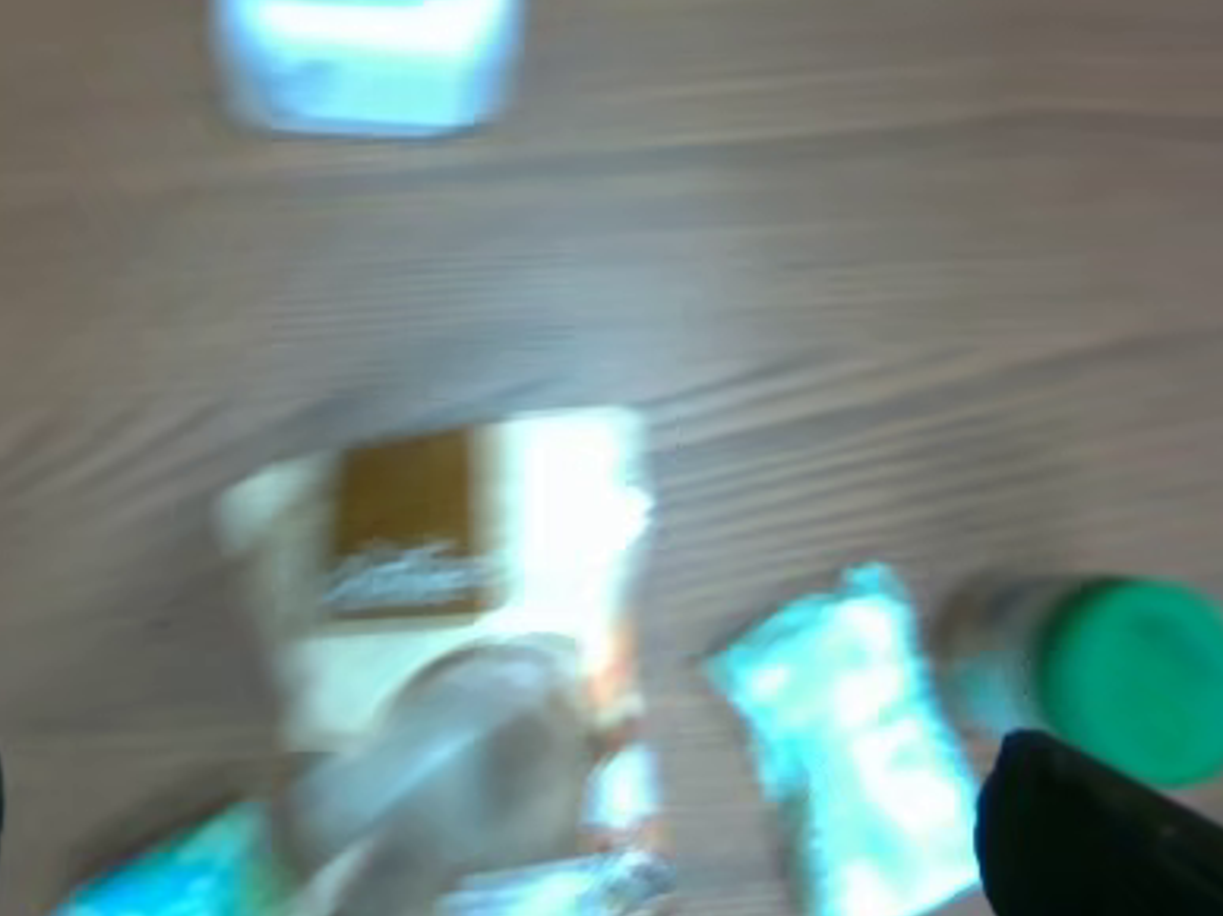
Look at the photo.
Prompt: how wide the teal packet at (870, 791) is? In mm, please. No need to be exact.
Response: 74

